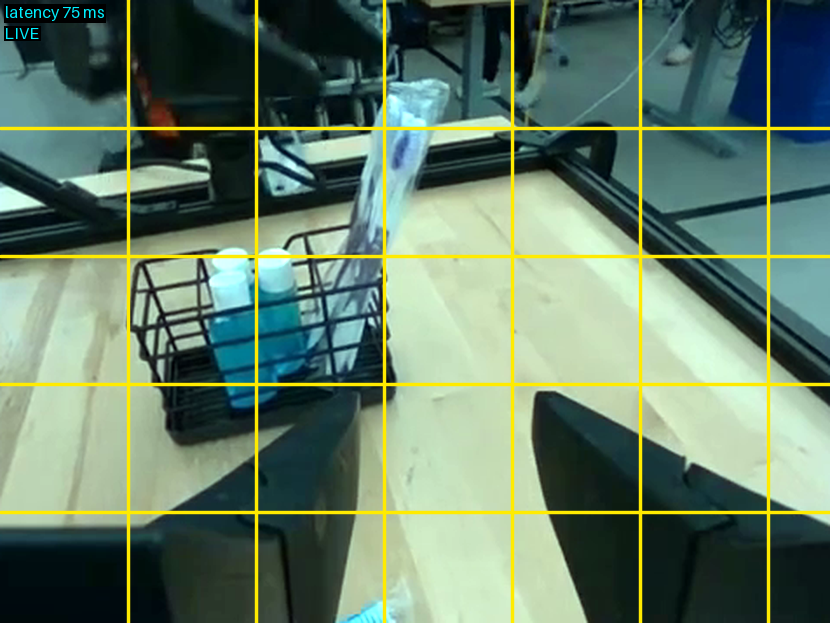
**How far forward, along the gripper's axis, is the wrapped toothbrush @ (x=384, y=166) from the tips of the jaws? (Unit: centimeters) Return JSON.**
{"value_cm": 23.4}

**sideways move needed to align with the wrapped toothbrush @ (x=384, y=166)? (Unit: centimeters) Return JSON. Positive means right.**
{"right_cm": -1.5}

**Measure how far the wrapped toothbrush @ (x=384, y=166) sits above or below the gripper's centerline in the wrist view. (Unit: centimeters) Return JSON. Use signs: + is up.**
{"up_cm": 2.3}

